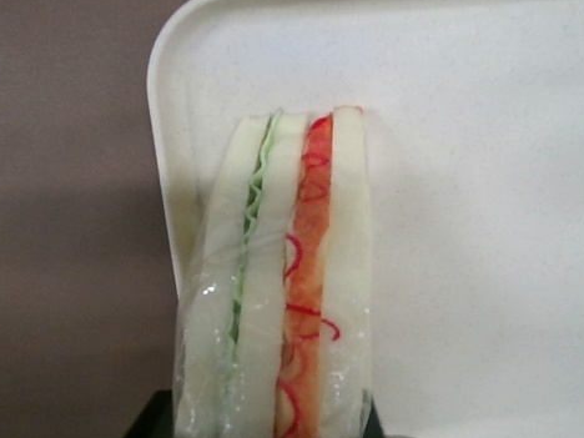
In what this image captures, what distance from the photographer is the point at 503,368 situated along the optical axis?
20.1 cm

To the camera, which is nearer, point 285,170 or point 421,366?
point 285,170

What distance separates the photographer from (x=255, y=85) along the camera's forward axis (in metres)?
0.190

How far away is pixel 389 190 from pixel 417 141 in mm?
21

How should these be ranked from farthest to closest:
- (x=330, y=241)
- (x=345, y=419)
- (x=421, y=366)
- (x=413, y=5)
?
(x=421, y=366) > (x=413, y=5) > (x=330, y=241) > (x=345, y=419)

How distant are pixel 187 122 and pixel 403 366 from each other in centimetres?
13.6

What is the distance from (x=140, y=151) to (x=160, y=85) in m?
0.029

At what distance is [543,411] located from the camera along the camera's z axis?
0.203 m

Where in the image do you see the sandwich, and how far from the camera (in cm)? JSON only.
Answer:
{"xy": [282, 357], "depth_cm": 13.0}

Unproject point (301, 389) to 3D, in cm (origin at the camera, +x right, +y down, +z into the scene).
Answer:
(0.3, 4.6, 12.6)

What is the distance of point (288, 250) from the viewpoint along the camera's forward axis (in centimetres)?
14.5

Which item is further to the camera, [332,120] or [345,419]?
[332,120]

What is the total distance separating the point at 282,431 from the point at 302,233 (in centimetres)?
5.7

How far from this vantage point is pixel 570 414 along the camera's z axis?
0.202 m

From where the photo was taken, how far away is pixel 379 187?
0.192 m

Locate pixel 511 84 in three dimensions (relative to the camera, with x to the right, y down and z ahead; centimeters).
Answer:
(8.2, -5.0, 17.9)

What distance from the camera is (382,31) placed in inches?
7.12

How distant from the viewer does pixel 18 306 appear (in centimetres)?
22.3
